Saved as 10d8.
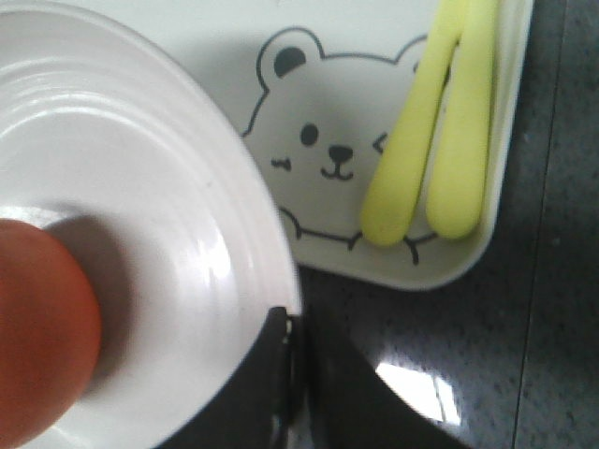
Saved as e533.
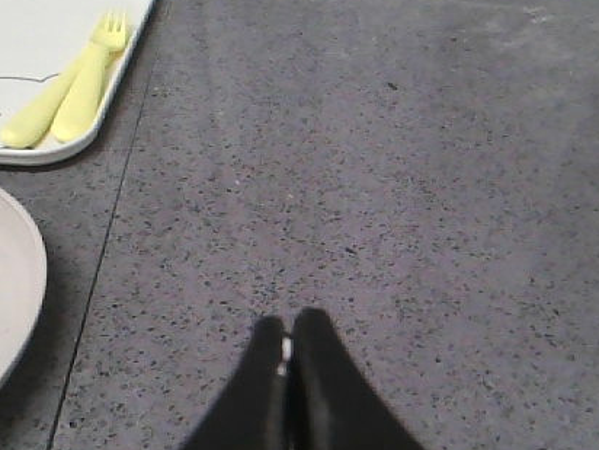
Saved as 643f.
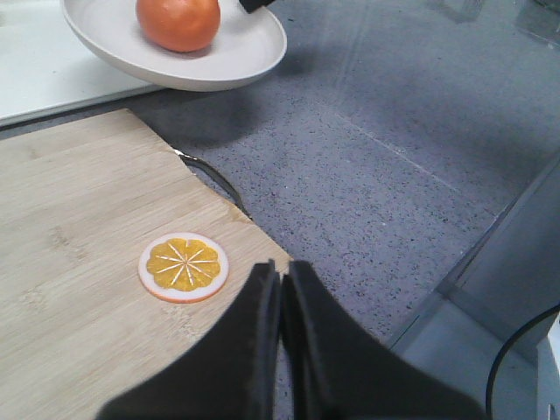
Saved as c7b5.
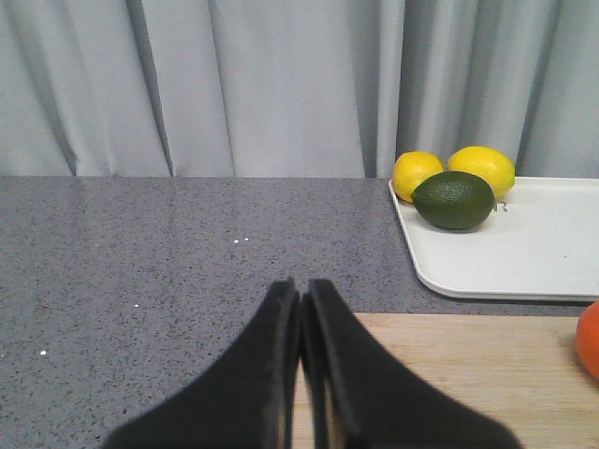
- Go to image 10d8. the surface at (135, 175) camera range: 14.7 centimeters
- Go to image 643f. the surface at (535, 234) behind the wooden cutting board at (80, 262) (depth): 83.1 centimeters
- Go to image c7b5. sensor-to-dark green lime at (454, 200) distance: 49.1 centimeters
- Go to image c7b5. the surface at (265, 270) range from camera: 45.7 centimeters
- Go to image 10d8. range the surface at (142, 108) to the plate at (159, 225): 3.7 centimeters
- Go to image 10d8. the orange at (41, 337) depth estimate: 12.9 centimeters
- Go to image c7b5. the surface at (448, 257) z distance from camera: 47.5 centimeters
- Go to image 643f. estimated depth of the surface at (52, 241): 28.6 centimeters
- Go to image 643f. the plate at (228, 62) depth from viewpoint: 42.1 centimeters
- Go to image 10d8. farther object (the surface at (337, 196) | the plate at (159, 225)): the surface at (337, 196)
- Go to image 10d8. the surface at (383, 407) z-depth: 7.0 centimeters
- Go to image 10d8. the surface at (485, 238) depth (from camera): 18.8 centimeters
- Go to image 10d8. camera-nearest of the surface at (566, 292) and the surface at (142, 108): the surface at (142, 108)
